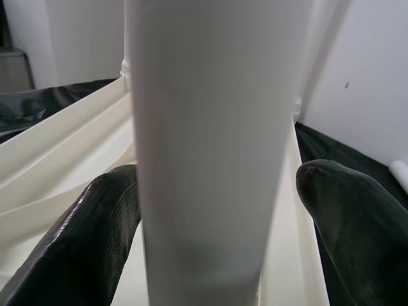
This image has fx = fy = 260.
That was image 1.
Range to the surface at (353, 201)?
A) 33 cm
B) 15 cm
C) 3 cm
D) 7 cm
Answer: D) 7 cm
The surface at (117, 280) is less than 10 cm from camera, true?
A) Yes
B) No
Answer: A) Yes
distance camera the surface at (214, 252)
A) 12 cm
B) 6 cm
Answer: B) 6 cm
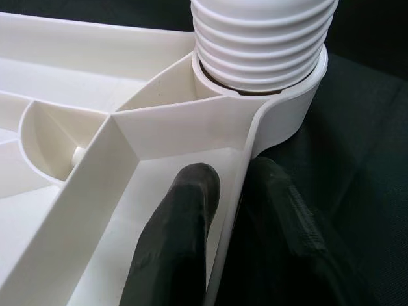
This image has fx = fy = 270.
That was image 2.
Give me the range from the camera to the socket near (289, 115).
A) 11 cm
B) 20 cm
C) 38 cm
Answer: A) 11 cm
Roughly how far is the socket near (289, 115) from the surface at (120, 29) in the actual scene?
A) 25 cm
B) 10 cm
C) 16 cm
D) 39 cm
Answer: B) 10 cm
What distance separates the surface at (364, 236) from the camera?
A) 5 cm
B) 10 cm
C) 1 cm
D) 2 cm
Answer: B) 10 cm
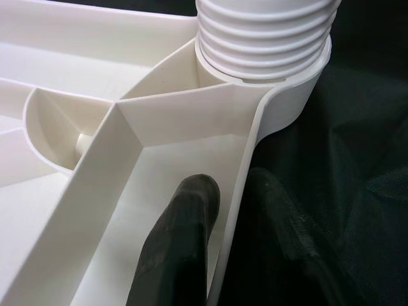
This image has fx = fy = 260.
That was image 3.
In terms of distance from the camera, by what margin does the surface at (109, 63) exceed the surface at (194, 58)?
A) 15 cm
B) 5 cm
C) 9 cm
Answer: B) 5 cm
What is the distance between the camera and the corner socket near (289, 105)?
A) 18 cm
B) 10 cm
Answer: B) 10 cm
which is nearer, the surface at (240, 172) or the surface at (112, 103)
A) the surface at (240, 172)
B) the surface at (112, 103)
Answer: A) the surface at (240, 172)
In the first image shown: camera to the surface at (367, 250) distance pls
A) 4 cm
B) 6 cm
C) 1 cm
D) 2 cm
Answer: B) 6 cm
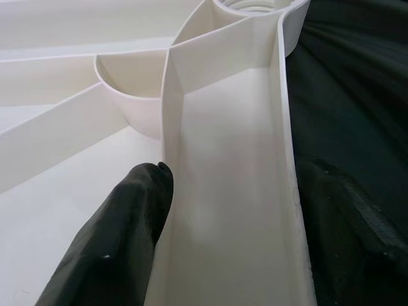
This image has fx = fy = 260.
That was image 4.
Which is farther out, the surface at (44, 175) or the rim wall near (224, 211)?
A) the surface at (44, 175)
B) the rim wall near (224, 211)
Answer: A) the surface at (44, 175)
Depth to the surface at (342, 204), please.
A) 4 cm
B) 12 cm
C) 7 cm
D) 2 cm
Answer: C) 7 cm
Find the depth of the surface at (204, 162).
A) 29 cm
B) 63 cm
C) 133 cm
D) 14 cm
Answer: D) 14 cm
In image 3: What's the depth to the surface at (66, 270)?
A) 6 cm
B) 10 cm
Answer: B) 10 cm
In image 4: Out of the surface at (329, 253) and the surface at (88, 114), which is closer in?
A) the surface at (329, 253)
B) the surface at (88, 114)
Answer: A) the surface at (329, 253)
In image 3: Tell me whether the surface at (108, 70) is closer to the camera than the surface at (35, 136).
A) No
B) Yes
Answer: A) No
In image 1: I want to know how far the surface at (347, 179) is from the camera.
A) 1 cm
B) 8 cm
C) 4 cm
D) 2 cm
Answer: B) 8 cm
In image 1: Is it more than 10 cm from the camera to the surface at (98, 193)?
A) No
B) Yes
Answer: A) No
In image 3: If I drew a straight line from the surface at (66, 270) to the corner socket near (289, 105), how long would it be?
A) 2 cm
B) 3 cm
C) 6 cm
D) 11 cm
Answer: D) 11 cm
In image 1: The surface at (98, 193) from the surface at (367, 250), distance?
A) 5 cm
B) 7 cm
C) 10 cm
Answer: B) 7 cm
